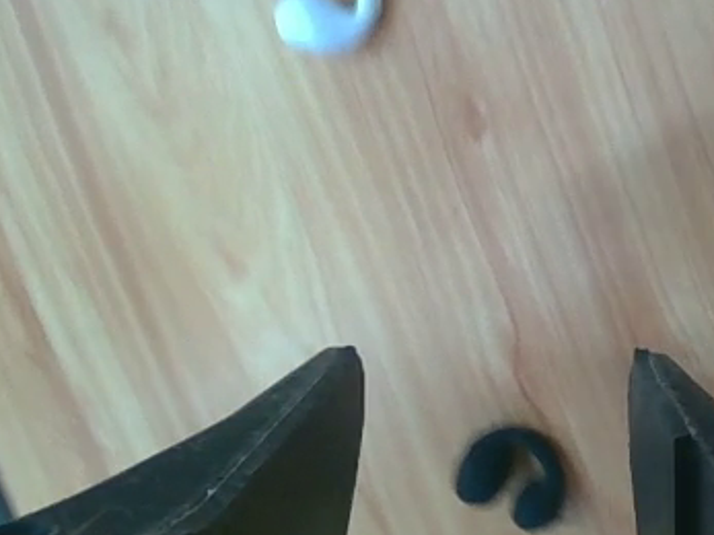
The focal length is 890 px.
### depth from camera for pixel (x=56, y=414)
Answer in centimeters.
About 33.4 centimeters.

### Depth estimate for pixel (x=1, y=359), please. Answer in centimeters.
Its depth is about 34.6 centimeters.

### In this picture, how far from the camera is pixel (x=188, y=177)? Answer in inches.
10.2 inches from the camera.

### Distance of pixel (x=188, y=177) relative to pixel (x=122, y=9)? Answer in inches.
About 1.9 inches, straight-line.

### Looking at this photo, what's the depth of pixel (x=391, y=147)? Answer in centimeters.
Depth: 21.0 centimeters.

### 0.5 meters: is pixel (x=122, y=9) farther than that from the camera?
No.

